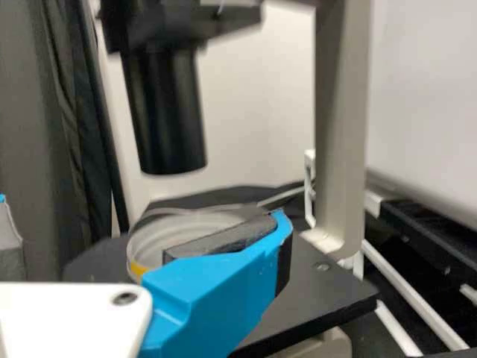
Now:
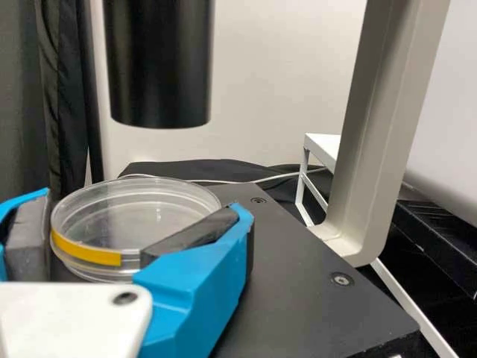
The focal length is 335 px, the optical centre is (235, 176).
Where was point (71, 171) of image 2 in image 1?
[99, 216]
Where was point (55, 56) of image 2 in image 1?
[75, 118]
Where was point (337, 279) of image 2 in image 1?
[319, 267]
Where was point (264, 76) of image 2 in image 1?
[261, 105]
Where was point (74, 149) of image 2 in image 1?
[100, 196]
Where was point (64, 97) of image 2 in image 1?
[86, 151]
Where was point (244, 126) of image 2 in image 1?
[250, 153]
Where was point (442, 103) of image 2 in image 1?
[400, 115]
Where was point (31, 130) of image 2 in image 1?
[61, 185]
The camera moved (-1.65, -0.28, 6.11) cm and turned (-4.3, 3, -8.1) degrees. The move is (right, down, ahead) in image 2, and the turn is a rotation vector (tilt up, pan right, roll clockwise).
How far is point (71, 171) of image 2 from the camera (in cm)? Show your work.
Match in image 1: (99, 216)
Lens distortion: small
Corrected for the turn = (99, 216) rotated by (4.3, -3, 8.1) degrees = (76, 170)
Parallax in x = 76 − 71 = 5 px, too small to triangulate
Depth ≈ 81.8 cm
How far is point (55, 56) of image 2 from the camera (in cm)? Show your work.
Match in image 1: (75, 118)
Lens distortion: small
Corrected for the turn = (75, 118) rotated by (4.3, -3, 8.1) degrees = (62, 65)
Parallax in y = 65 − 56 = 9 px, too small to triangulate
Depth ≈ 72.3 cm
